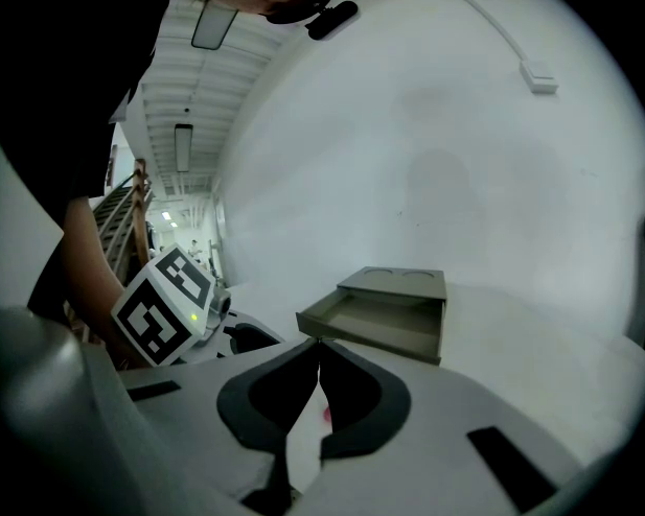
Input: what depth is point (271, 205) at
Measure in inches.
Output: 40.2 inches.
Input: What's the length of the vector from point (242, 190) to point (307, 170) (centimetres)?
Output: 103.9 centimetres.
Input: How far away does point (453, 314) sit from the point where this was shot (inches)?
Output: 15.0 inches.
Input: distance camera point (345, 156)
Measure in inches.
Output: 21.2 inches.
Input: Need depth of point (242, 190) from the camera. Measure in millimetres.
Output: 1402 millimetres.
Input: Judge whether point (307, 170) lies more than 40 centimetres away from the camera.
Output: Yep.
